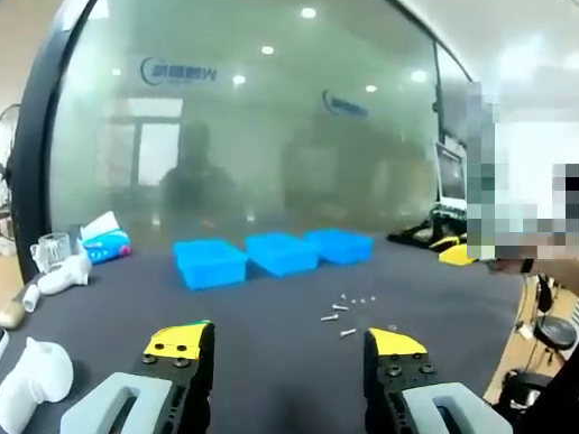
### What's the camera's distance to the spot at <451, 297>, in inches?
It's roughly 13.9 in from the lens.

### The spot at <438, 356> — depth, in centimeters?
Roughly 20.6 cm.

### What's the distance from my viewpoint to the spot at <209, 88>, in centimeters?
Its depth is about 61.4 cm.

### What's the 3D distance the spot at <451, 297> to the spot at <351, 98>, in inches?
~32.8 in

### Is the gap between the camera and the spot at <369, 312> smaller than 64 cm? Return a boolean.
true

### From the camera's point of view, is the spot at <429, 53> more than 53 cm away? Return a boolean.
true

